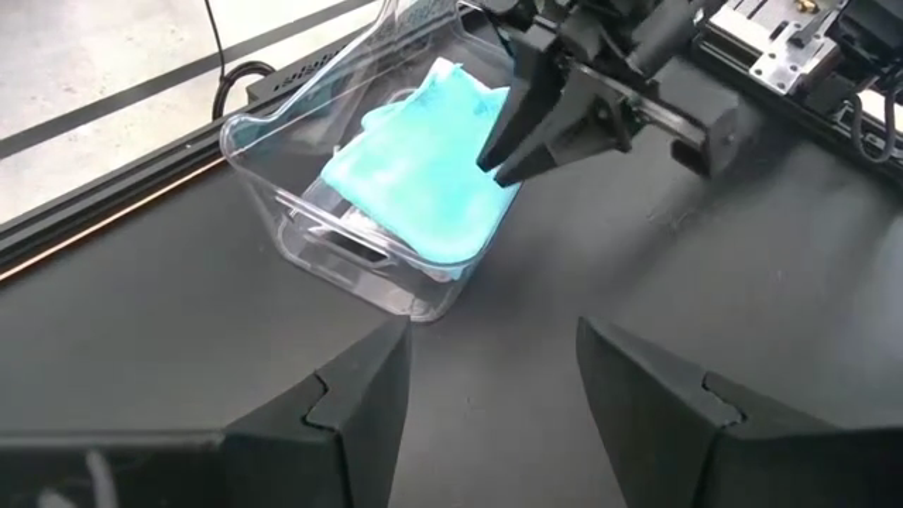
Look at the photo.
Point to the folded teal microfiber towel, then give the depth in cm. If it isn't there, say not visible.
(418, 161), 35.7 cm
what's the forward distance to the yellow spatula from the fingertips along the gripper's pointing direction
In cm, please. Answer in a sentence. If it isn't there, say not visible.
not visible
